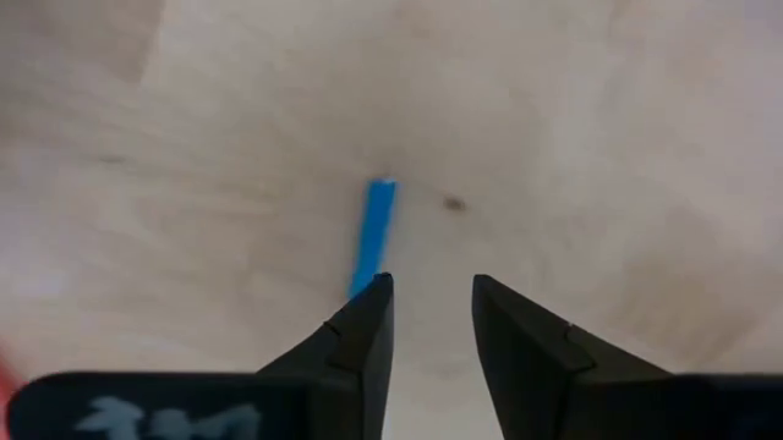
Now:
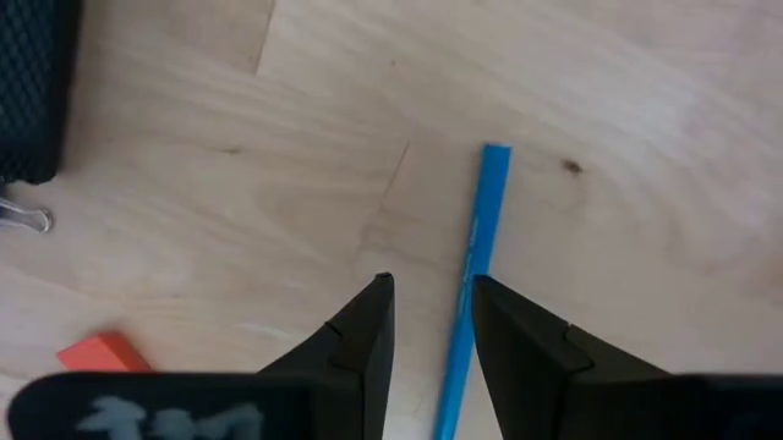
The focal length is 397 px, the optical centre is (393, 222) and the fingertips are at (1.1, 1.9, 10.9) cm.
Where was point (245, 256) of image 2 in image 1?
[124, 267]
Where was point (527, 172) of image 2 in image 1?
[412, 208]
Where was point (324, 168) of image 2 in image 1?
[210, 186]
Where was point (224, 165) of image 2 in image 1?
[103, 174]
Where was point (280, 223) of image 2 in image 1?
[163, 237]
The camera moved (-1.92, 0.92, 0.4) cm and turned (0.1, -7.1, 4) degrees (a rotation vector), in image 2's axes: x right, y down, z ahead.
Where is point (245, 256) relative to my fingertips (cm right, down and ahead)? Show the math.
Same point in image 1: (124, 267)
Lens distortion: small
Without the rotation = (124, 267) rotated by (-0.1, 7.1, -4) degrees = (194, 280)
Shift in x = 194 - 245 = -51 px
Pixels from centre = 194 - 393 = -199 px
Depth = (focal length * move right - pixels from centre * move ahead) / shift = (397 * (-1.92) - (-199) * 0.4) / (-51) = (-762.24 - (-79.6)) / (-51) = -682.64 / (-51) = 13.4 cm
Right of the camera = (x - centre x) * depth / focal length = (245 - 393) * 13.4 / 397 = -5.0 cm
Down from the camera = (y - centre y) * depth / focal length = (256 - 222) * 13.4 / 397 = 1.1 cm
Offset = (right, down, depth) - fingertips = (-5.0, 1.1, 13.4) - (1.1, 1.9, 10.9) = (-6.1, -0.8, 2.5) cm
Would closing now pinch that exact spot? no
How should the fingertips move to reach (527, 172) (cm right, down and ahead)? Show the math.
Same point in image 1: (412, 208)
Lens distortion: small
Without the rotation = (412, 208) rotated by (-0.1, 7.1, -4) degrees = (461, 205)
Shift in x = 461 - 527 = -66 px
Pixels from centre = 461 - 393 = 68 px
Depth = (focal length * move right - pixels from centre * move ahead) / shift = (397 * (-1.92) - 68 * 0.4) / (-66) = (-762.24 - 27.2) / (-66) = -789.44 / (-66) = 12.0 cm
Right of the camera = (x - centre x) * depth / focal length = (527 - 393) * 12.0 / 397 = 4.1 cm
Down from the camera = (y - centre y) * depth / focal length = (172 - 222) * 12.0 / 397 = -1.5 cm
Offset = (right, down, depth) - fingertips = (4.1, -1.5, 12.0) - (1.1, 1.9, 10.9) = (3.0, -3.4, 1.1) cm
Would closing now pinch that exact spot? no
